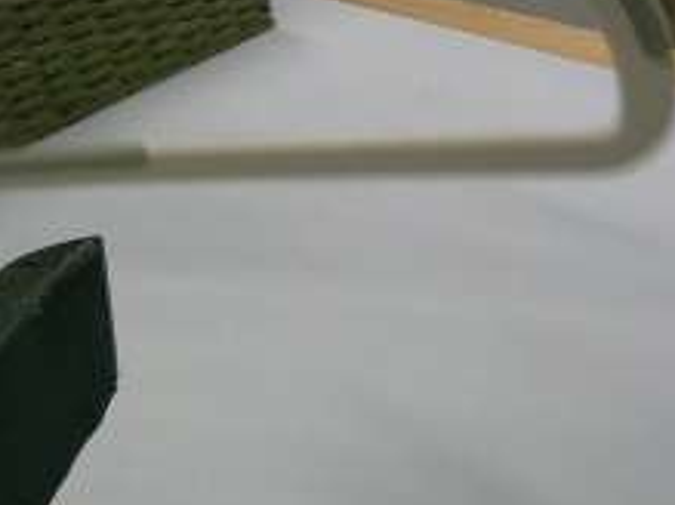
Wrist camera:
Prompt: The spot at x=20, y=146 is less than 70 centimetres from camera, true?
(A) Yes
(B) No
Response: A

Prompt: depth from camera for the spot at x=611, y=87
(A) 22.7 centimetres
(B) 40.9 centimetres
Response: B

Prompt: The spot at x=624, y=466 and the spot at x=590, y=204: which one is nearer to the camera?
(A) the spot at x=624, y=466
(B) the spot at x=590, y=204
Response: A

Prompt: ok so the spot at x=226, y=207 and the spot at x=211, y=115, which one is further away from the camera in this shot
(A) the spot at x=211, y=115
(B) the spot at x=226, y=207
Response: A

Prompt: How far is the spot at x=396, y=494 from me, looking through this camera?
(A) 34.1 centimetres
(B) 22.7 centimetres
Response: B

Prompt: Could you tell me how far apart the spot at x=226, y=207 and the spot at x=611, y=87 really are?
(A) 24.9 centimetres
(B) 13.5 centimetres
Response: A

